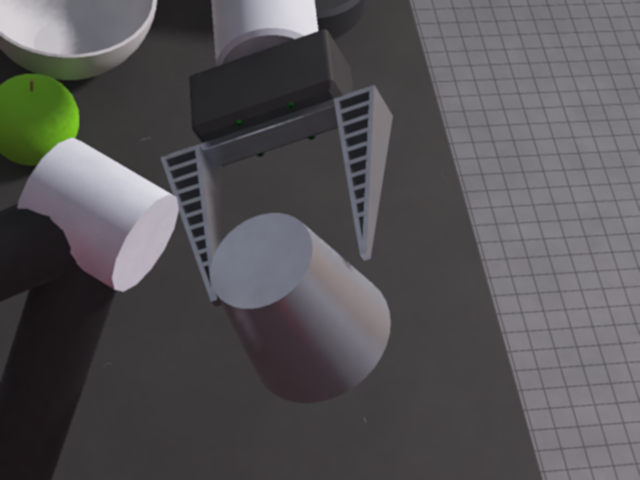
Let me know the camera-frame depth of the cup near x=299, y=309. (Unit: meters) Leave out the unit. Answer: 0.93
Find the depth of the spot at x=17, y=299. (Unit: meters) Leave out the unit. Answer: 1.21
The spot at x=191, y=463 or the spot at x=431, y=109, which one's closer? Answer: spot at x=191, y=463
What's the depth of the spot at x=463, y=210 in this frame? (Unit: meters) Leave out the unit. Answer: 1.31
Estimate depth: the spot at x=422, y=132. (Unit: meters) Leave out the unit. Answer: 1.35
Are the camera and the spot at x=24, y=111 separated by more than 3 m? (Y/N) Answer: N
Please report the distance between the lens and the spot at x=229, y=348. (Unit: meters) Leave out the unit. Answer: 1.21
